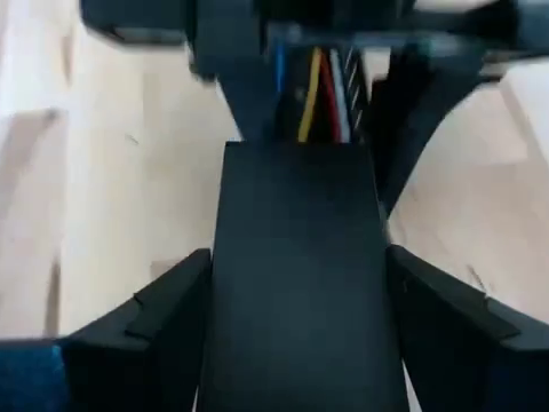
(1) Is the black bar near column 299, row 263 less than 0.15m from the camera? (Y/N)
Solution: Y.
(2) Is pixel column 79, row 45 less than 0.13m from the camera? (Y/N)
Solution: N.
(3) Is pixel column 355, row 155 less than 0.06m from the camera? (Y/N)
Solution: N.
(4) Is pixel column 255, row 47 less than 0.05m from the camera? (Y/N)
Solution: N.
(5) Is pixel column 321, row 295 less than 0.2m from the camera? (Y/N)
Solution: Y.
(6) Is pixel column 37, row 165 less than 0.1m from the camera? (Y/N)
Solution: N.
